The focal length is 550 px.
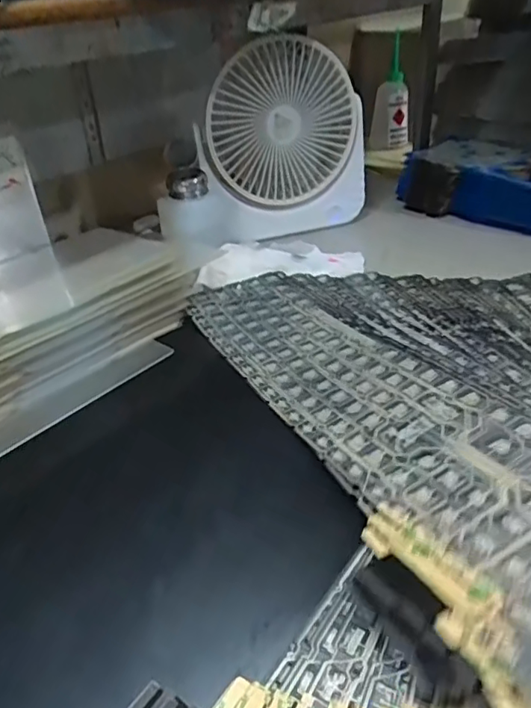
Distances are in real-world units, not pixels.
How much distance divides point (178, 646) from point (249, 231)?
46.4cm

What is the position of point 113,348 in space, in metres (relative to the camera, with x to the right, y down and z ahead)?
(-0.125, -0.005, 0.457)

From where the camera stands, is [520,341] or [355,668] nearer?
[355,668]

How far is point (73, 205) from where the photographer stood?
0.701m

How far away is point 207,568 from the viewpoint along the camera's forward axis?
29.0 centimetres

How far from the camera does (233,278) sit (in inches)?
22.11

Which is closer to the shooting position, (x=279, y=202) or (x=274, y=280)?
(x=274, y=280)

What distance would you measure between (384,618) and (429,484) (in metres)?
0.087

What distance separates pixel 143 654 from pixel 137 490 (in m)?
0.106

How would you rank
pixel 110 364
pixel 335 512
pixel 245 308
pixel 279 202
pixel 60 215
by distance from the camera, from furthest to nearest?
1. pixel 60 215
2. pixel 279 202
3. pixel 245 308
4. pixel 110 364
5. pixel 335 512

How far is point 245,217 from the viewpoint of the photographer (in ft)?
2.046

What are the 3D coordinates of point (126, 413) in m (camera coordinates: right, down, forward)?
(-0.103, 0.044, 0.410)

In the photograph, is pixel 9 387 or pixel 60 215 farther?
pixel 60 215

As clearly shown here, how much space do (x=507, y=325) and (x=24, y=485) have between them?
13.86 inches

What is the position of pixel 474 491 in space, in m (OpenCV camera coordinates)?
(0.107, 0.071, 0.284)

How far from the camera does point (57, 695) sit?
0.237 metres

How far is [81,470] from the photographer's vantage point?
0.363 m

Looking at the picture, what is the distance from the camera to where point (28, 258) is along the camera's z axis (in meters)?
0.510

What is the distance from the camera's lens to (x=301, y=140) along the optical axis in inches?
23.60

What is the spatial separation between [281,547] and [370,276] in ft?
1.038

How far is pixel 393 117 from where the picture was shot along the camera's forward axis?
93.6cm

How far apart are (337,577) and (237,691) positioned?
7.1 centimetres

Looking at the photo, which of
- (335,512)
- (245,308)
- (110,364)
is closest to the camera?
(335,512)
